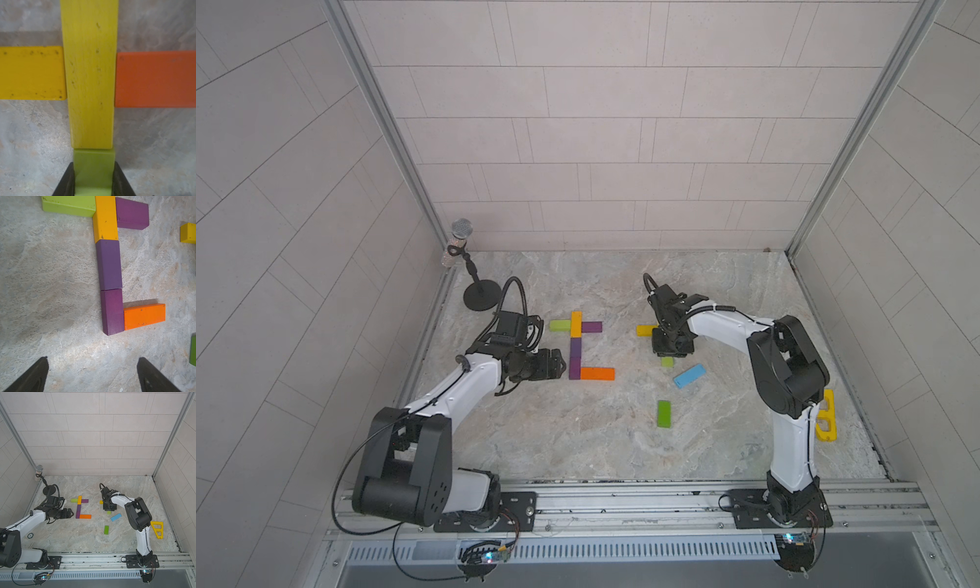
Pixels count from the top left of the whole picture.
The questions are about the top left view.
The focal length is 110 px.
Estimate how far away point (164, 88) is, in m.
0.06
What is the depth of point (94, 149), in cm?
7.7
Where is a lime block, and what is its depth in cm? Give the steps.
Location: (94, 171)
Edges: (74, 171), (113, 171)
Size in the image = 113 - 74 = 39 px
Physical size ≈ 2.8 cm
Distance from the camera = focal length × physical size / size in the image = 110 × 2.8 / 39 = 7.9 cm
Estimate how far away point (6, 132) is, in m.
0.10
